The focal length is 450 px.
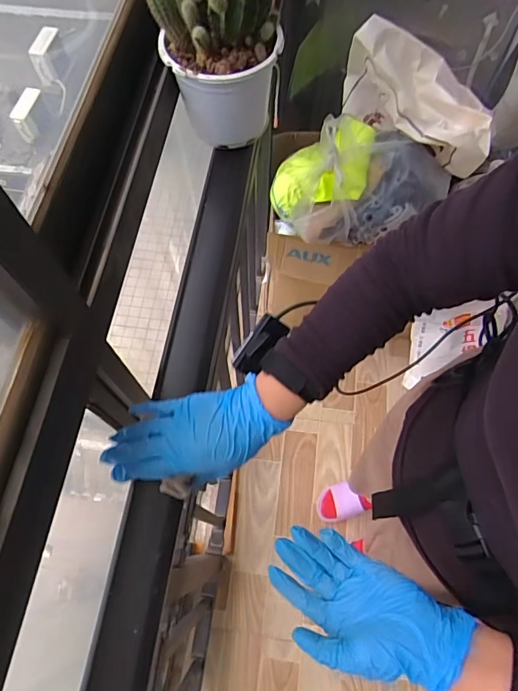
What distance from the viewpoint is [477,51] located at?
1.440 metres

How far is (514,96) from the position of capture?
124.5cm

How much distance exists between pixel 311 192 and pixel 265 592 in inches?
40.39

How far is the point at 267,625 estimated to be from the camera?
1.145m

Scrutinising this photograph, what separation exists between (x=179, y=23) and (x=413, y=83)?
0.574 meters

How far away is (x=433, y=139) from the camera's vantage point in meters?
0.916

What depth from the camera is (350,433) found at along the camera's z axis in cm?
139.1

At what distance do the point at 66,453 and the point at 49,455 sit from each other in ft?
0.052

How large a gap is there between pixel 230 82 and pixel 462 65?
1327 millimetres

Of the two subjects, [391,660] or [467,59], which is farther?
[467,59]

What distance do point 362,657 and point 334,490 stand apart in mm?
981

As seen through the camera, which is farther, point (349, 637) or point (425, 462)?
point (425, 462)

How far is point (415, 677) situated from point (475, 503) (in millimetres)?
143

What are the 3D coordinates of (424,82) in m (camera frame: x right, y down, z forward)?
(0.334, -0.530, 0.909)

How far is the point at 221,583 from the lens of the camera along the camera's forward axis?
125.1 cm

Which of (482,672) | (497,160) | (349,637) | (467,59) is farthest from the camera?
(467,59)

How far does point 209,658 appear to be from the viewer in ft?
3.841

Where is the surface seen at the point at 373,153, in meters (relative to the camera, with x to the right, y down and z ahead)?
(0.239, -0.400, 0.939)

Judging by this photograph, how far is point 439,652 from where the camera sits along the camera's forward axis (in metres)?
0.343

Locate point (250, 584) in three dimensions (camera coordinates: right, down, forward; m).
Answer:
(-0.023, 0.653, 1.230)

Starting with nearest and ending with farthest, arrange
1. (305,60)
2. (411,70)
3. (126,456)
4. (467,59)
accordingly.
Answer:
1. (126,456)
2. (411,70)
3. (305,60)
4. (467,59)

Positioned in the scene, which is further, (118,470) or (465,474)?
(118,470)

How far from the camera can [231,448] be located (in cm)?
44.0
